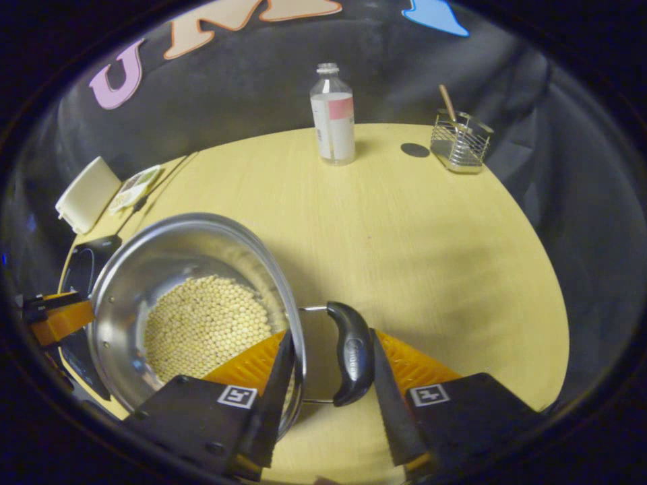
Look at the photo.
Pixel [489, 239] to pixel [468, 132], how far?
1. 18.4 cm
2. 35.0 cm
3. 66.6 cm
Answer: 1.
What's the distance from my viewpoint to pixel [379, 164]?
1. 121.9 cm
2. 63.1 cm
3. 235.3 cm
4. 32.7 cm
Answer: 4.
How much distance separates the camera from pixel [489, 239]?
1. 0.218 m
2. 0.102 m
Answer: 1.
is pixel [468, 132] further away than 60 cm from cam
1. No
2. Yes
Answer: 1.
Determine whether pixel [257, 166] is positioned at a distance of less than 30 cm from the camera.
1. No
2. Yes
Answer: 1.
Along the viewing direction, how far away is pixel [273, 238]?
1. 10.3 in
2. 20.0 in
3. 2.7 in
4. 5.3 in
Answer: 1.
